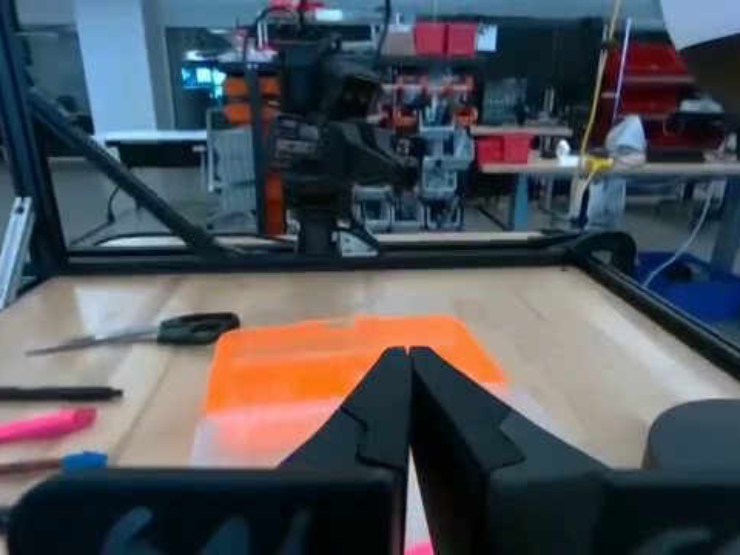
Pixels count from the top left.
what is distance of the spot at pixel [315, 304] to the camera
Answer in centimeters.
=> ~58.0 centimeters
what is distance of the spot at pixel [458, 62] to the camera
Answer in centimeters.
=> ~217.2 centimeters
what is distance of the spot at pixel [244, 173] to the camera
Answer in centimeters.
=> ~261.5 centimeters
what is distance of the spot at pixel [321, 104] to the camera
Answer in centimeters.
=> ~53.3 centimeters
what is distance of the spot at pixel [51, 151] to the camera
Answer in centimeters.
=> ~62.0 centimeters
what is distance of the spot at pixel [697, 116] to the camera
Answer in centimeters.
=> ~374.6 centimeters
